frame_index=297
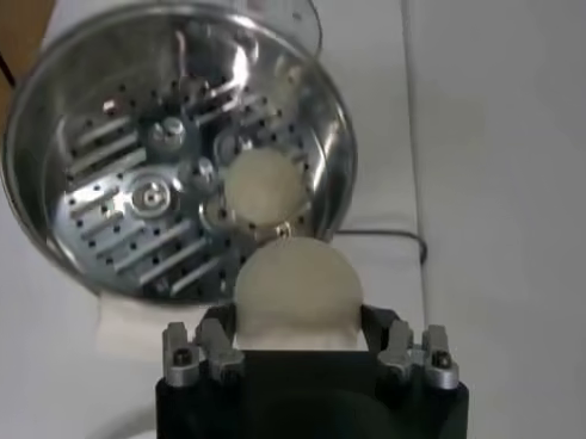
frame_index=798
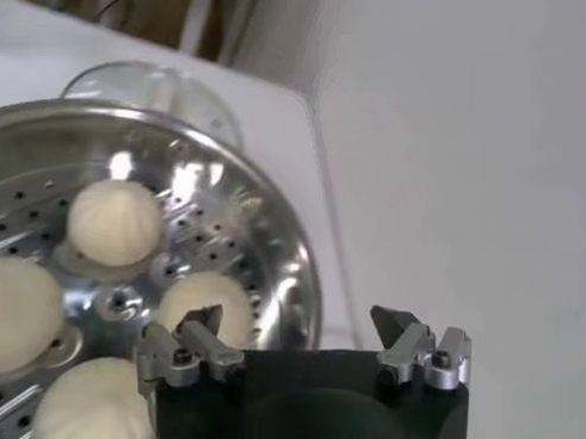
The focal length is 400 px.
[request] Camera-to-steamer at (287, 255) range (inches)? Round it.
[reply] around 13 inches
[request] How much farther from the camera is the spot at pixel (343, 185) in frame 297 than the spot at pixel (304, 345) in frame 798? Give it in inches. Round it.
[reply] 3 inches
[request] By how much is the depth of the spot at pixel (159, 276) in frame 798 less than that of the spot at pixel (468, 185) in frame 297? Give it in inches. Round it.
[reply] 12 inches
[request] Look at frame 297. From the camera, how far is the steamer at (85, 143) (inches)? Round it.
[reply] around 15 inches
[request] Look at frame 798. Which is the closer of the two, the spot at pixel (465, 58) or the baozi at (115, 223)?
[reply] the baozi at (115, 223)
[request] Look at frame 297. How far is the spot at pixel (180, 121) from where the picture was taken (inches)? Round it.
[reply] around 16 inches
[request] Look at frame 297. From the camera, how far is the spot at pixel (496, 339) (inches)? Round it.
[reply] around 22 inches
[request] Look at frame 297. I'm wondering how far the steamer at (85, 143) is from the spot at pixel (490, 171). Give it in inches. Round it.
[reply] around 24 inches
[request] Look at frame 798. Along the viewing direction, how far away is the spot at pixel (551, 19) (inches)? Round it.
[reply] around 16 inches
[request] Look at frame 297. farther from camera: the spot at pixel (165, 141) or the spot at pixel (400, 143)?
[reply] the spot at pixel (400, 143)
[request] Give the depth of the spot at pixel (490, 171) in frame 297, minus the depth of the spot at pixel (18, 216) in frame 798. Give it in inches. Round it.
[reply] 14 inches
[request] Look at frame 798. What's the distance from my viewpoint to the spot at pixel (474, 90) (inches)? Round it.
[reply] around 19 inches
